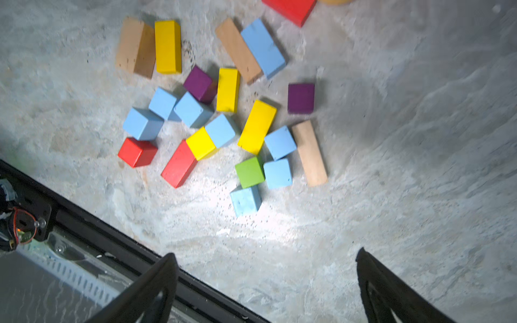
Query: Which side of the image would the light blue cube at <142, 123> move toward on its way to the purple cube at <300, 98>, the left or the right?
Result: Right
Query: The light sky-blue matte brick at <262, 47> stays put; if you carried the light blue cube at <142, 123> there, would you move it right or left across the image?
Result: Right
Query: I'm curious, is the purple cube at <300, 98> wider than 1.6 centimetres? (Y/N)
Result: Y
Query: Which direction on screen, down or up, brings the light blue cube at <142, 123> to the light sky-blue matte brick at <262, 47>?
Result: Up
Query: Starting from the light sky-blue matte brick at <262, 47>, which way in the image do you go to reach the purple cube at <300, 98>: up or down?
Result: Down
